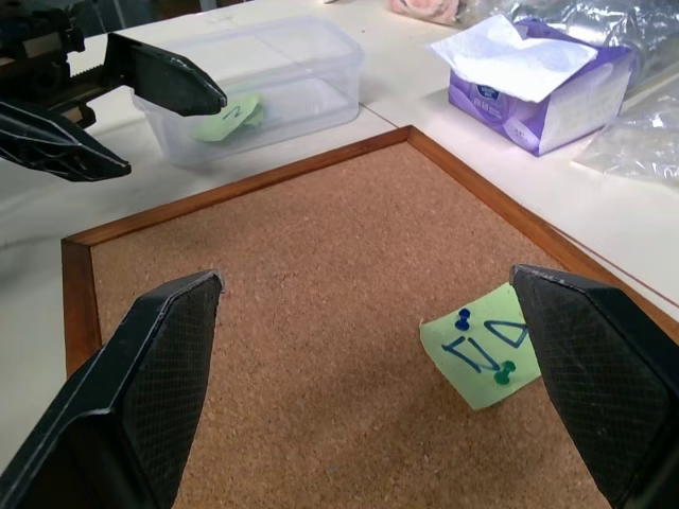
how far away is pixel (104, 250) from the camera in this shot
No need to be exact.

Approximately 11 inches.

What is the direct line distance between pixel (201, 192) and pixel (345, 290)? No need to be exact.

About 6 inches.

Pixel (308, 162) nearer to the lens than pixel (124, 231)?

No

In this image, which is closer: pixel (201, 192) or pixel (53, 161)?

That's pixel (53, 161).

From the camera, how far is pixel (345, 290)? No need to be exact.

It's about 10 inches away.

From the camera, how far is pixel (560, 107)? No need to be exact.

Looks like 13 inches.

How far do you reckon pixel (124, 231) is from pixel (308, 162)? No need to be exact.

The distance is about 6 inches.

